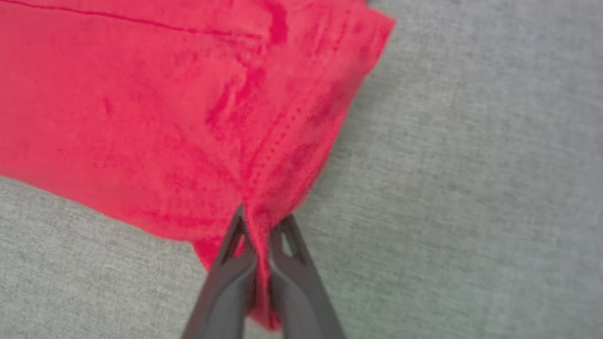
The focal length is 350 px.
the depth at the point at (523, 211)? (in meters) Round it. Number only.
0.13

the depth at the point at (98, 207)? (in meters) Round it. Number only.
0.12

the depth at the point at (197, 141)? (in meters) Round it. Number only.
0.12

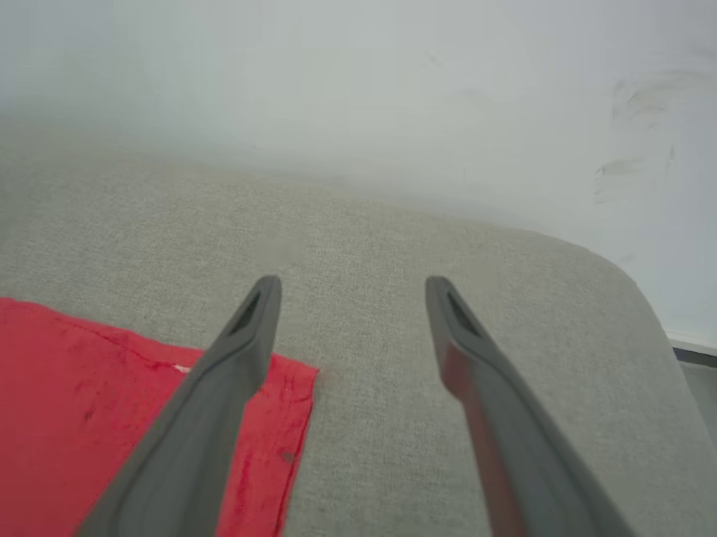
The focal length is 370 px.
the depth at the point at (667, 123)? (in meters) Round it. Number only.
0.40

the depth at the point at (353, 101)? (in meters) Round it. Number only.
0.44

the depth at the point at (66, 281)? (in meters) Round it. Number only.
0.25

